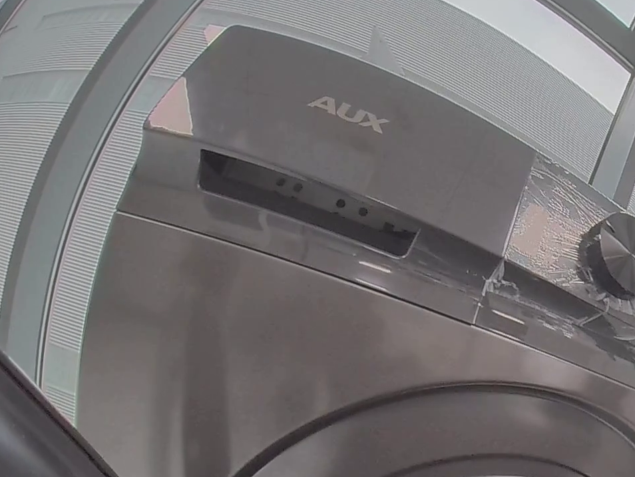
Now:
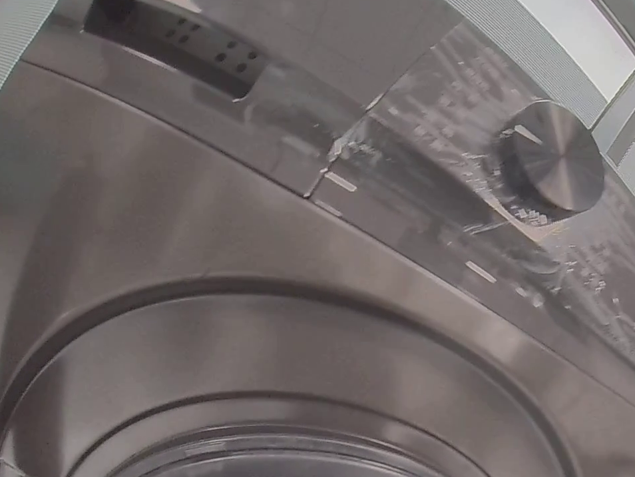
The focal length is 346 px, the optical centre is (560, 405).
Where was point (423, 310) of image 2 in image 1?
[556, 385]
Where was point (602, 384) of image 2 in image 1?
out of view
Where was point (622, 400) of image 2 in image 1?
out of view
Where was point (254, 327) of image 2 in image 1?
[442, 418]
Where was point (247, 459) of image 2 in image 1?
out of view
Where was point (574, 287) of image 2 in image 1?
out of view
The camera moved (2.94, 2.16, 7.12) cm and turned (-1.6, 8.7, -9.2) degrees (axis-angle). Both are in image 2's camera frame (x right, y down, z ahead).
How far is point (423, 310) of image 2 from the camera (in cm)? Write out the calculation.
In image 1: (556, 385)
Lens distortion: too large to triangulate
Estimated depth: about 15.0 cm
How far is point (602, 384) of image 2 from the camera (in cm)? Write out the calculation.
In image 1: out of view, so can't triangulate
Estimated depth: about 23.5 cm
